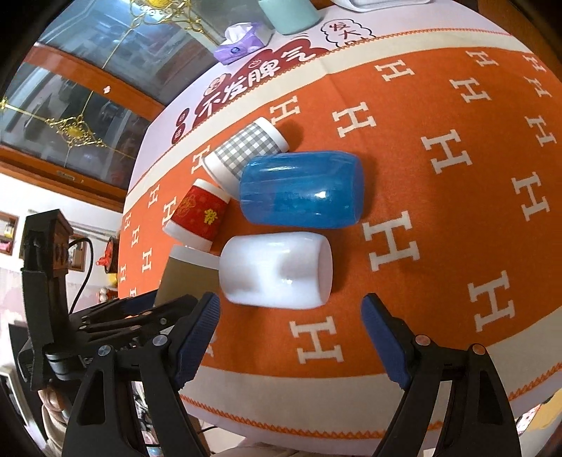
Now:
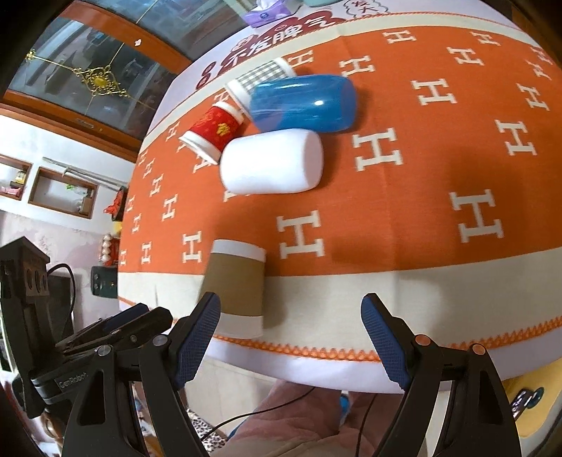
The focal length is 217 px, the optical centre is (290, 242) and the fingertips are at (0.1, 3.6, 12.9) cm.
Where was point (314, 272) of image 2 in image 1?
[334, 375]
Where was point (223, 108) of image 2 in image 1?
[205, 189]
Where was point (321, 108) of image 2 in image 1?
[325, 201]
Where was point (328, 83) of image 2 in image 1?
[329, 167]
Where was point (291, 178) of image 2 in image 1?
[303, 296]
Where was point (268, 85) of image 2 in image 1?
[256, 164]
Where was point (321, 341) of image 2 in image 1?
[339, 426]
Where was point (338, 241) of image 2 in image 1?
[357, 347]
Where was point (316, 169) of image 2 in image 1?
[328, 281]
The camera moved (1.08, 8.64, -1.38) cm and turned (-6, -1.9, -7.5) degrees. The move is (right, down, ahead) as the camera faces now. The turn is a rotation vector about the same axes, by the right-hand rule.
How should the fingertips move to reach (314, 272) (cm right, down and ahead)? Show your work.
In image 1: (334, 375)
Lens distortion: too large to triangulate
Estimated depth ≈ 20.2 cm
Right of the camera = (x − centre x) × depth / focal length = (314 − 290) × 20.2 / 217 = 2.2 cm
Down from the camera = (y − centre y) × depth / focal length = (272 − 242) × 20.2 / 217 = 2.8 cm
From the fingertips = (right, down, depth) − fingertips = (2.2, 2.8, 20.2) − (0.1, 3.6, 12.9) = (2.1, -0.8, 7.3) cm
If I closed now, would that point be between the fingertips? no
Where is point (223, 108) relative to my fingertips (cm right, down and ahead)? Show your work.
In image 1: (205, 189)
Lens distortion: too large to triangulate
Estimated depth ≈ 24.9 cm
Right of the camera ≈ -9.4 cm
Down from the camera ≈ -18.6 cm
From the fingertips = (right, down, depth) − fingertips = (-9.4, -18.6, 24.9) − (0.1, 3.6, 12.9) = (-9.5, -22.2, 12.0) cm
If I closed now, would that point be between the fingertips? no
